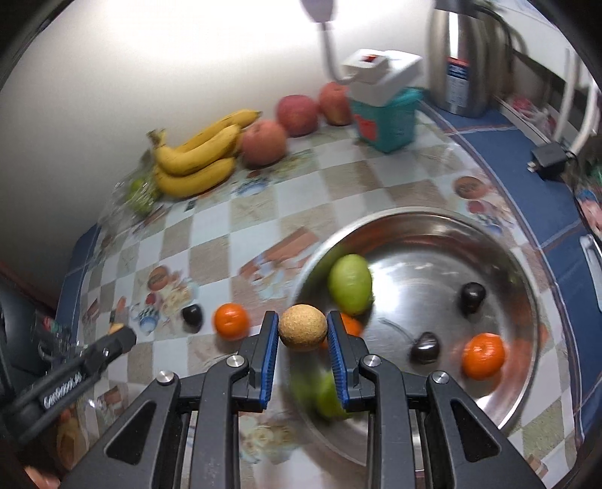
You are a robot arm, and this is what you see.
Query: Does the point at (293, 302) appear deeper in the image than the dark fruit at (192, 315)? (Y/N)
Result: N
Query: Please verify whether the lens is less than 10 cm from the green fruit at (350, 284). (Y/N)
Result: N
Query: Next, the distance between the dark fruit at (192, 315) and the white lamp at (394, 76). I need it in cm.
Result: 35.1 cm
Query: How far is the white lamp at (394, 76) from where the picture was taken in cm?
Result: 18.2 cm
